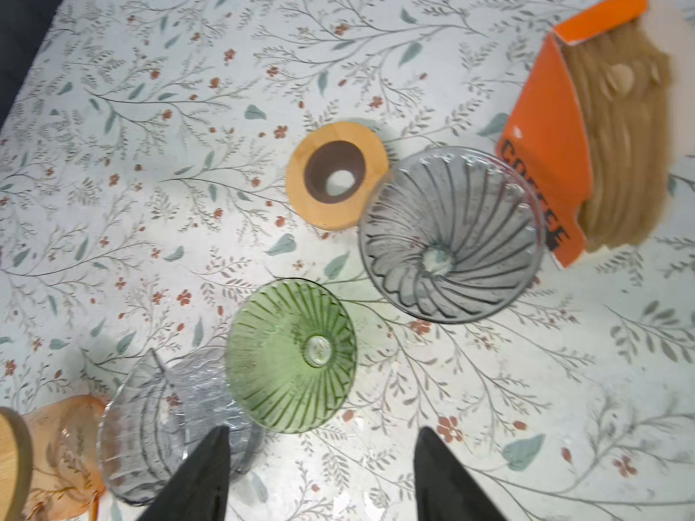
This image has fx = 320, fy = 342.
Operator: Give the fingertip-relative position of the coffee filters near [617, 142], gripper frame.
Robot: right 176 millimeters, up 59 millimeters, forward 135 millimeters
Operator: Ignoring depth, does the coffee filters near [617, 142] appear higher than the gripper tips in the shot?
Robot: yes
